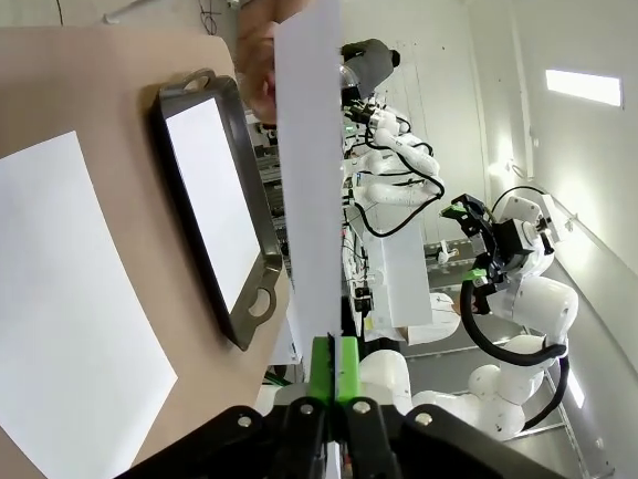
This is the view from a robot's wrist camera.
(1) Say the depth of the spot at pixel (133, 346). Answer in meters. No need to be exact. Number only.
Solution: 0.37
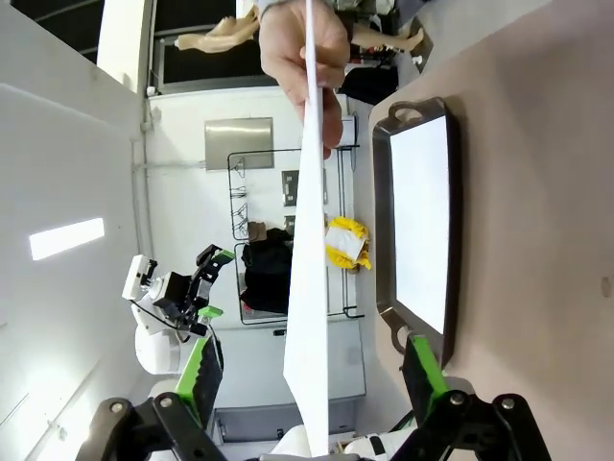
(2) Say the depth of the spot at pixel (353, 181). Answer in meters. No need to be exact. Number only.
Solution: 4.32
